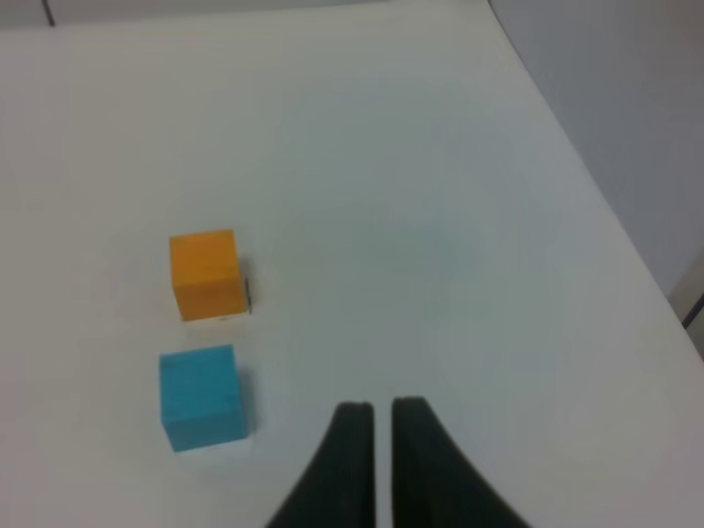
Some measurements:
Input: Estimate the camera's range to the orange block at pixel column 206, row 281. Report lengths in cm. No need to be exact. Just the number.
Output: 41
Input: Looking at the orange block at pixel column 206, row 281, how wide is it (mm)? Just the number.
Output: 41
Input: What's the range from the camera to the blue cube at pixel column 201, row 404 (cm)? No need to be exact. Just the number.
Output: 36
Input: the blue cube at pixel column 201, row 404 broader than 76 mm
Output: No
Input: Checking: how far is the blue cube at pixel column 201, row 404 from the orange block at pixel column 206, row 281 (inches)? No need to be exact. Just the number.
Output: 3
